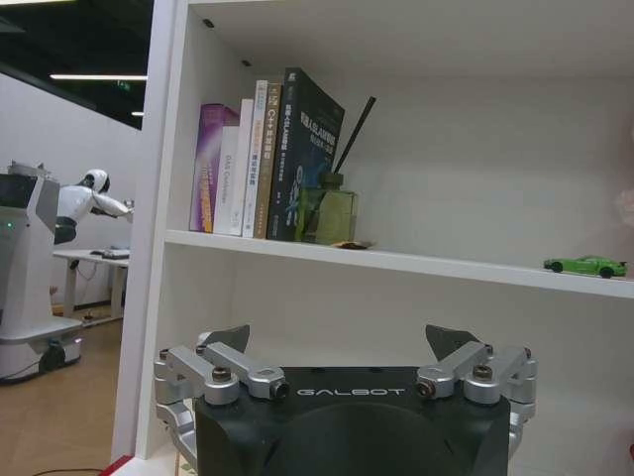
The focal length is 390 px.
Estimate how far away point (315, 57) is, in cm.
67.4
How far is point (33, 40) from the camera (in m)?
5.925
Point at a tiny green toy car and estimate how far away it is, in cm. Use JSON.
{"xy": [586, 265], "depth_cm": 44.7}
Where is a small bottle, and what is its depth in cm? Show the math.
Pixel: (327, 220)
Opposite edges: (298, 205), (355, 211)
Apparent size = √((355 − 298)² + (211 − 205)²) = 57 px
Physical size ≈ 9.3 cm
Depth = focal length × physical size / apparent size = 390 × 9.3 / 57 = 63.6 cm
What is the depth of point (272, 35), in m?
0.617
